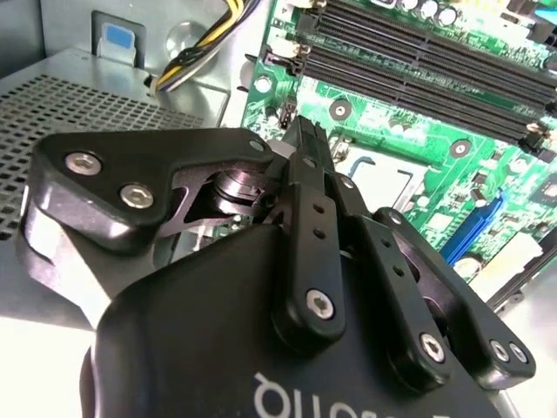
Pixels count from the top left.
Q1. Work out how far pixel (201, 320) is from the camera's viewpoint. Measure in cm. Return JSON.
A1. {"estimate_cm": 6.2}

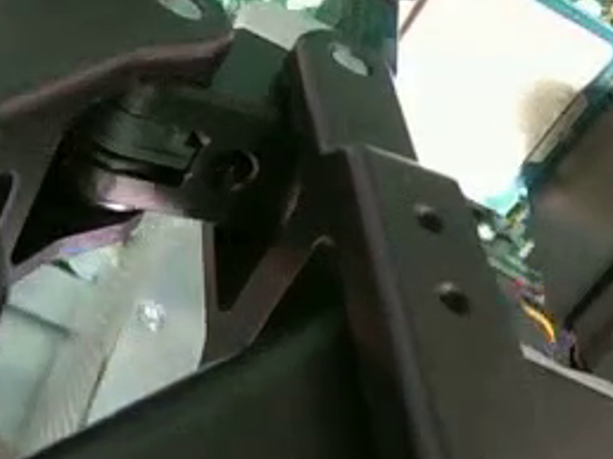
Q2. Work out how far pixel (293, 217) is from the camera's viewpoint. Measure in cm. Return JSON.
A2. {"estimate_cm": 10.1}

